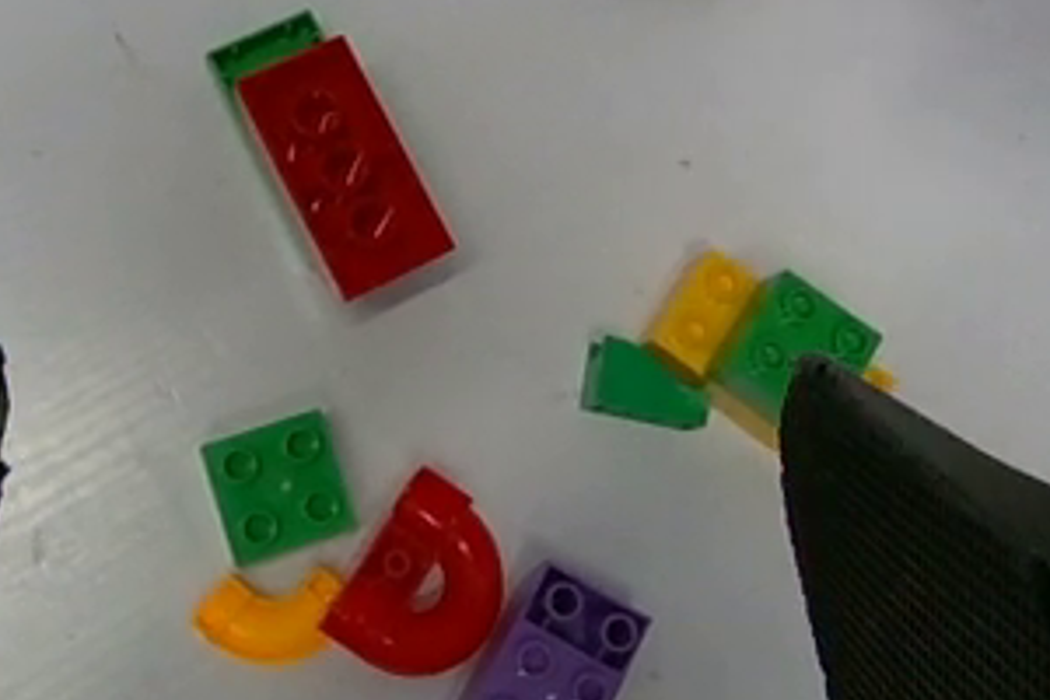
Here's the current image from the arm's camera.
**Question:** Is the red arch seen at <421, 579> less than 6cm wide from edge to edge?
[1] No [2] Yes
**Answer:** [2]

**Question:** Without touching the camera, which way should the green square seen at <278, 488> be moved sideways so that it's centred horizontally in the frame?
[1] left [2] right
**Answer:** [2]

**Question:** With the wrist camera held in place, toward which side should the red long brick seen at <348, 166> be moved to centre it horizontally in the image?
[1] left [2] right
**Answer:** [2]

